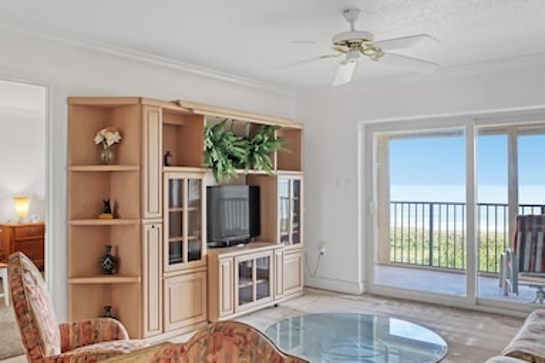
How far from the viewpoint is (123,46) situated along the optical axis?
13.0 ft

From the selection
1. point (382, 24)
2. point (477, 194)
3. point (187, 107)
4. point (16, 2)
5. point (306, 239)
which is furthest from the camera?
point (306, 239)

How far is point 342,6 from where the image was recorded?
3.11m

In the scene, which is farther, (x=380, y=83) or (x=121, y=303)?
(x=380, y=83)

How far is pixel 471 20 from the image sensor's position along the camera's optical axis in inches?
137

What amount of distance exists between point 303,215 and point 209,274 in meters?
1.80

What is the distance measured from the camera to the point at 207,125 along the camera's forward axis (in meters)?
4.66

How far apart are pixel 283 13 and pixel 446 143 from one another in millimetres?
2833

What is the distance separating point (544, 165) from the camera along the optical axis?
4763 millimetres

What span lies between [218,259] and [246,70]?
1.99 meters

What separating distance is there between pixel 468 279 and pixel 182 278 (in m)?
3.01

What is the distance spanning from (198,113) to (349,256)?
8.60ft

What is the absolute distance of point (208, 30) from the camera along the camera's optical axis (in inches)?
142

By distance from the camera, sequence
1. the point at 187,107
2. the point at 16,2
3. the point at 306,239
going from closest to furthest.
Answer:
the point at 16,2, the point at 187,107, the point at 306,239

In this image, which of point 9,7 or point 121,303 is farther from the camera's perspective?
point 121,303

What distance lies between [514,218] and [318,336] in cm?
294

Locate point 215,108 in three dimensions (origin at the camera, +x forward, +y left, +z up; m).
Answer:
(4.51, 0.55, 0.70)

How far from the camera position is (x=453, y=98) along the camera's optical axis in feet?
16.5

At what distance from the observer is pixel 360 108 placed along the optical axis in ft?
18.5

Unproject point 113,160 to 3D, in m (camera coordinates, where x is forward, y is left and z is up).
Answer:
(3.96, 1.36, 0.18)

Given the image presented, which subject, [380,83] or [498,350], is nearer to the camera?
[498,350]

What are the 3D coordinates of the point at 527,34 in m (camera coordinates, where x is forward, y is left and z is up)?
(3.84, -2.02, 1.17)

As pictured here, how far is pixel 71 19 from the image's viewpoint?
329 centimetres
